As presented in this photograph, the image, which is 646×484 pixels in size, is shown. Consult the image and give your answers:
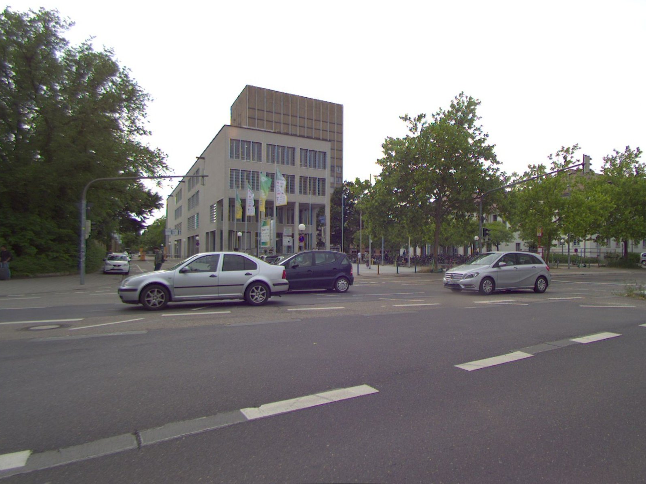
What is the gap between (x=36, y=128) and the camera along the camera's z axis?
83.0ft

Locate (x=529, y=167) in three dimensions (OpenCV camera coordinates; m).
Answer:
(19.63, -6.86, 36.82)

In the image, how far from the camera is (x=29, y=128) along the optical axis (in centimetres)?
2950

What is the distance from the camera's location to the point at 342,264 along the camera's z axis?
49.8ft

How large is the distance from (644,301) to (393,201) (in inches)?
691

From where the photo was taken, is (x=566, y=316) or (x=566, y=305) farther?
(x=566, y=305)

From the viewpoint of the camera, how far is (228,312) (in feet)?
29.7

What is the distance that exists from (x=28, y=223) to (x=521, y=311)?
88.9 feet

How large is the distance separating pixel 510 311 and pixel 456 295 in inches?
140

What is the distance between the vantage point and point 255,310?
9.19m

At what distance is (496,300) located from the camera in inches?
443

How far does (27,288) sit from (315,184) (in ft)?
163

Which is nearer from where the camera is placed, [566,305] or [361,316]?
[361,316]

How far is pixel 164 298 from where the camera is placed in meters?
10.2

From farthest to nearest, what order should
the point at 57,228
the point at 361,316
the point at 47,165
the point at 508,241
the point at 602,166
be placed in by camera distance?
1. the point at 508,241
2. the point at 602,166
3. the point at 57,228
4. the point at 47,165
5. the point at 361,316

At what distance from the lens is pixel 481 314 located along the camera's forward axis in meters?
8.83

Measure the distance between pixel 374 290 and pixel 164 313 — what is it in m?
8.08

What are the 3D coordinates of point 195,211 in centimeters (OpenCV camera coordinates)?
(-2471, -573, 7918)

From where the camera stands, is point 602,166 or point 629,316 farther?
point 602,166

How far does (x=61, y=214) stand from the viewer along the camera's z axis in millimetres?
28925

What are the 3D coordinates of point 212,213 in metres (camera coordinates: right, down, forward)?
(-17.60, -4.38, 64.63)

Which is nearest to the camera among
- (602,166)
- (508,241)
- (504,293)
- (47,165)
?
(504,293)

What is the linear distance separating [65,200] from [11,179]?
130 inches
